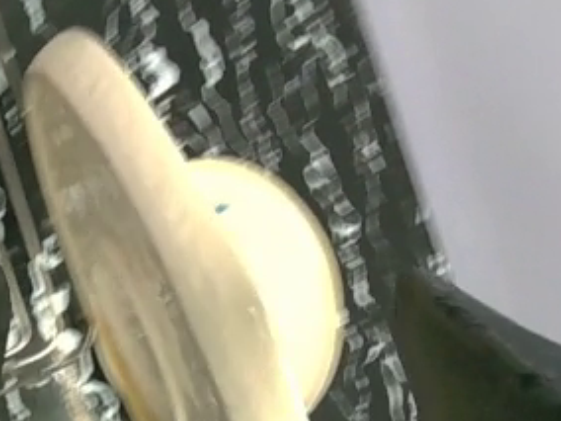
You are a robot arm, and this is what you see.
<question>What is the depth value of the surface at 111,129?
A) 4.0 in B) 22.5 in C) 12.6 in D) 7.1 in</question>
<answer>D) 7.1 in</answer>
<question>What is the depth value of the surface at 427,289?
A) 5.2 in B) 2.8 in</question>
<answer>A) 5.2 in</answer>
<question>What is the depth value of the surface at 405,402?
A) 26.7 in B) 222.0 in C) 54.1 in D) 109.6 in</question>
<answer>A) 26.7 in</answer>
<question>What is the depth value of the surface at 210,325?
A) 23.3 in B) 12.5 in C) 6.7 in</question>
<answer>C) 6.7 in</answer>
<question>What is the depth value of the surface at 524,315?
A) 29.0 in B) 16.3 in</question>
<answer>A) 29.0 in</answer>
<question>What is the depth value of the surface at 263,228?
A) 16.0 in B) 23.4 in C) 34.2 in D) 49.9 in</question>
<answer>B) 23.4 in</answer>
